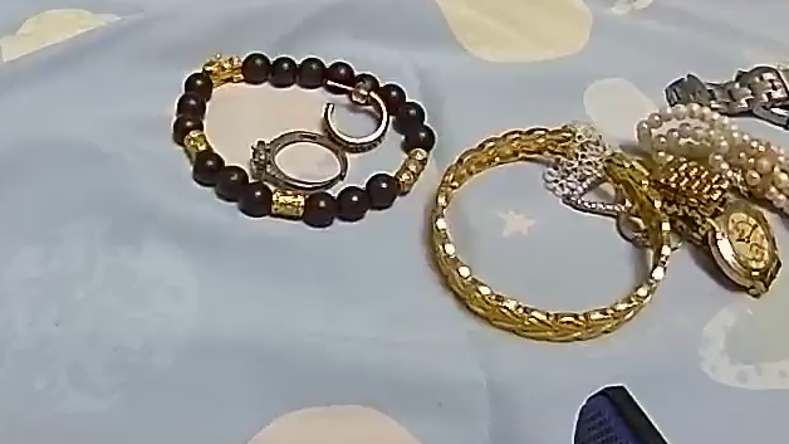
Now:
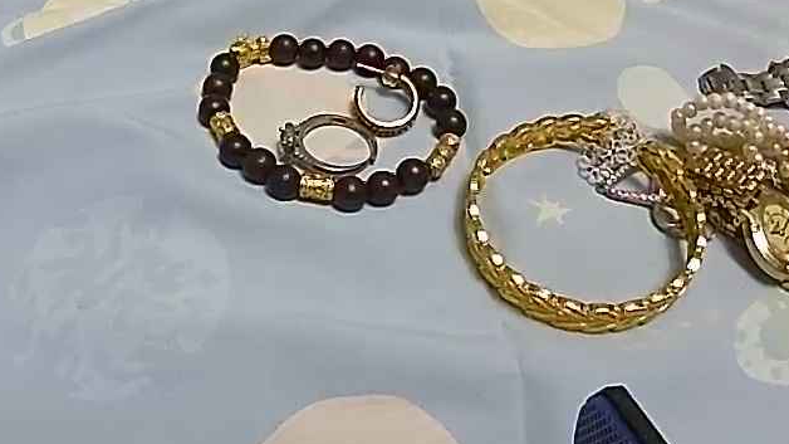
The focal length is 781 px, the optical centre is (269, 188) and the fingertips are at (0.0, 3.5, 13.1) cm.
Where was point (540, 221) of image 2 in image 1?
[507, 233]
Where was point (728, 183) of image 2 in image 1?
[692, 192]
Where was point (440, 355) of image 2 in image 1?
[408, 365]
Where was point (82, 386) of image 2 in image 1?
[59, 400]
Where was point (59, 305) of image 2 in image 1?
[36, 321]
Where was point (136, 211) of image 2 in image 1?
[109, 230]
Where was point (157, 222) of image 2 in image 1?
[130, 239]
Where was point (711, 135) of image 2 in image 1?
[677, 145]
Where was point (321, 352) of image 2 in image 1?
[292, 364]
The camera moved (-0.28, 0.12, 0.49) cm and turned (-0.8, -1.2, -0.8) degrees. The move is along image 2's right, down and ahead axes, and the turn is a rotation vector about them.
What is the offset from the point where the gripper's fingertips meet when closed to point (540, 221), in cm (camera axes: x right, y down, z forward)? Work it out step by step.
Match in image 1: (507, 233)
Lens distortion: too large to triangulate
Depth ≈ 17.4 cm
Right of the camera ≈ 6.3 cm
Down from the camera ≈ 0.8 cm
Offset = (right, down, depth) - fingertips = (6.3, 0.8, 17.4) - (0.0, 3.5, 13.1) = (6.3, -2.7, 4.3) cm
Is that point where the fingertips would close? no
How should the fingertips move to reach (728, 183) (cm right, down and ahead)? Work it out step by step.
Match in image 1: (692, 192)
Lens distortion: too large to triangulate
Depth ≈ 16.6 cm
Right of the camera ≈ 11.1 cm
Down from the camera ≈ -0.1 cm
Offset = (right, down, depth) - fingertips = (11.1, -0.1, 16.6) - (0.0, 3.5, 13.1) = (11.1, -3.6, 3.5) cm
Is that point where the fingertips would close? no
